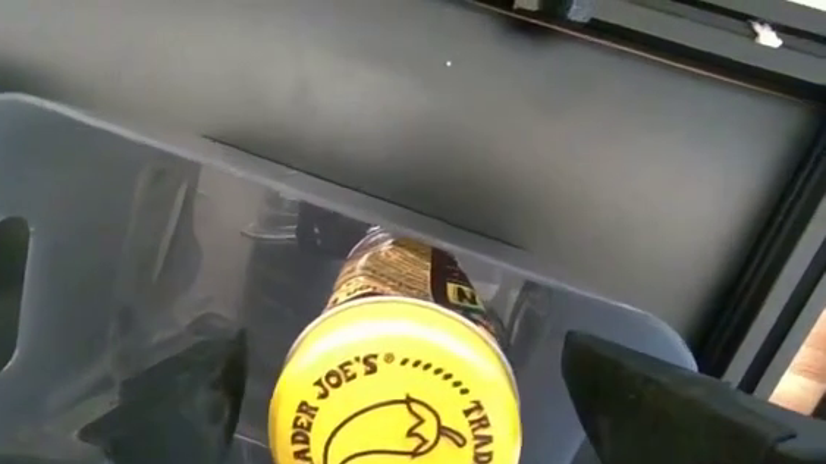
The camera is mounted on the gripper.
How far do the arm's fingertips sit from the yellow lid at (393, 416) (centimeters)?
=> The gap is 2.5cm.
